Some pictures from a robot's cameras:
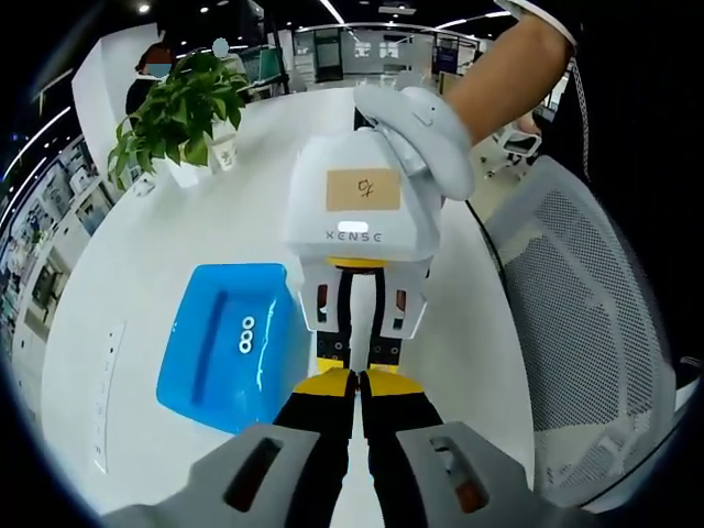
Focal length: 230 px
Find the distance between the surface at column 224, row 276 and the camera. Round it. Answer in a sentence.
The camera is separated from the surface at column 224, row 276 by 24 centimetres.
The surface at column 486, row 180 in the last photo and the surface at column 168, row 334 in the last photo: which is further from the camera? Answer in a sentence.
Ranking the surface at column 486, row 180 in the last photo and the surface at column 168, row 334 in the last photo by depth, the farther comes out as the surface at column 486, row 180 in the last photo.
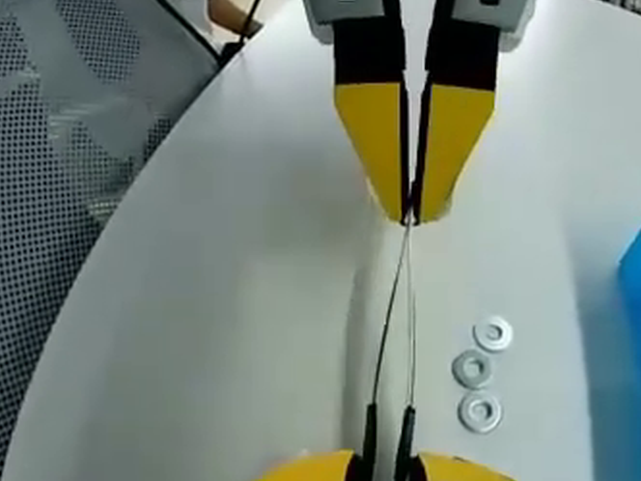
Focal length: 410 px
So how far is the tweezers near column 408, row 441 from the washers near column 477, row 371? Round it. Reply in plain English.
Straight-line distance, the tweezers near column 408, row 441 to the washers near column 477, row 371: 4 centimetres.
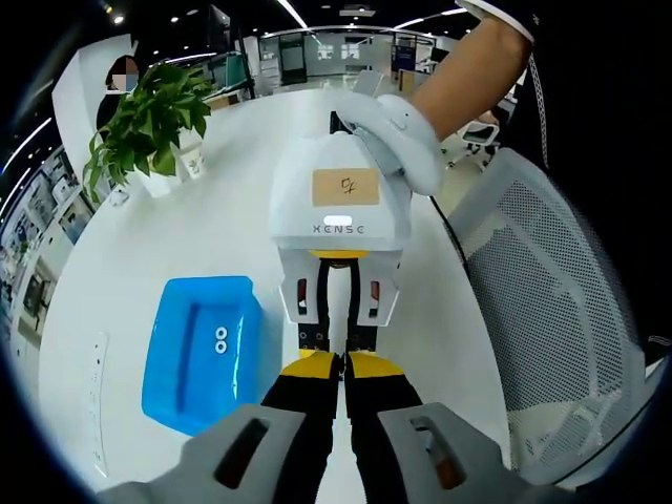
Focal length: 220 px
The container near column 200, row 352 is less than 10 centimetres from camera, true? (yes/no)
No
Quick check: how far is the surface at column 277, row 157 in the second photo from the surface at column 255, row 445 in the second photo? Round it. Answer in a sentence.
distance from the surface at column 277, row 157 in the second photo to the surface at column 255, row 445 in the second photo is roughly 15 centimetres
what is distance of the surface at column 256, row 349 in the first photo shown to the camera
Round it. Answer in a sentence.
The range from the camera to the surface at column 256, row 349 in the first photo shown is 22 centimetres.
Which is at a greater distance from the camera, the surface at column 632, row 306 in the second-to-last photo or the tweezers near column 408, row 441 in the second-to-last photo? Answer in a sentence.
Comparing the surface at column 632, row 306 in the second-to-last photo with the tweezers near column 408, row 441 in the second-to-last photo, the object at greater depth is the surface at column 632, row 306 in the second-to-last photo.
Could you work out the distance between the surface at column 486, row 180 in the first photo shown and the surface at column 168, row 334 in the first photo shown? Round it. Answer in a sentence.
The segment joining the surface at column 486, row 180 in the first photo shown and the surface at column 168, row 334 in the first photo shown has a length of 230 centimetres.
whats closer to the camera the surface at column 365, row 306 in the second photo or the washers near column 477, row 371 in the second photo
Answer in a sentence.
Between the surface at column 365, row 306 in the second photo and the washers near column 477, row 371 in the second photo, the lens is nearest to the washers near column 477, row 371 in the second photo.
